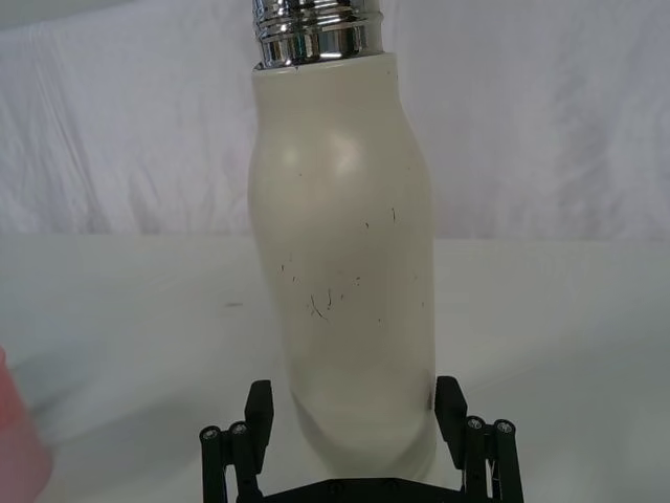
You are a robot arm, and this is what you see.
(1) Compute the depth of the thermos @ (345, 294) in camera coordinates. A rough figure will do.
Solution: It's roughly 13cm from the lens.
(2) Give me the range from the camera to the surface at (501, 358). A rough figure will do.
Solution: Roughly 29cm.
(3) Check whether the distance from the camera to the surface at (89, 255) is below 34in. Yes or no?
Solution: yes
